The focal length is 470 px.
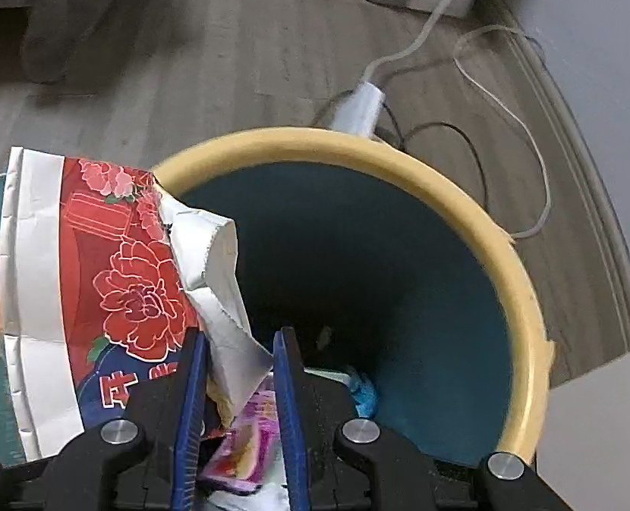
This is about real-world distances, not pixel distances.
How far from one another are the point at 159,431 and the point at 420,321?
0.935 ft

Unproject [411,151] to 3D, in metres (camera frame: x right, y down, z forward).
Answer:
(0.141, -0.147, 0.649)

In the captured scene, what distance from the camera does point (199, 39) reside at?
2.289ft

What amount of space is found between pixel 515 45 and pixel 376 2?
28.8 cm

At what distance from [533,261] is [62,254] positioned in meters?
0.608

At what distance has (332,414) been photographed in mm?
89

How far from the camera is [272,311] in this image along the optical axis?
42.6 centimetres

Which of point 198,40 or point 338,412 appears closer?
point 338,412

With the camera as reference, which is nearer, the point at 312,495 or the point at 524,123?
the point at 312,495

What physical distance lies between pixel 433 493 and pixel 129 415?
58 millimetres

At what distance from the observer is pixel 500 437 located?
0.223 meters

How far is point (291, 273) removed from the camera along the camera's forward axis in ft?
1.223

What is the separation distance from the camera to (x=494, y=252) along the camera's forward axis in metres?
0.262

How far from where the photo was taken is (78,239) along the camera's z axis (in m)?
0.118

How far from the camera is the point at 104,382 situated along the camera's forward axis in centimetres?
11.3

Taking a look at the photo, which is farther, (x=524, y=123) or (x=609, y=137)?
(x=524, y=123)

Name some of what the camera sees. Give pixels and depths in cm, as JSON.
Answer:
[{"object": "yellow-rimmed bin", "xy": [527, 304], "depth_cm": 24.7}, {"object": "pink packet", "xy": [247, 442], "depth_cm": 34.9}, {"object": "red flowered paper wrapper", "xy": [124, 281], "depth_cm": 12.1}]

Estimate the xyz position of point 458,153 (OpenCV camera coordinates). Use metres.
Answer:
(0.218, -0.148, 0.664)
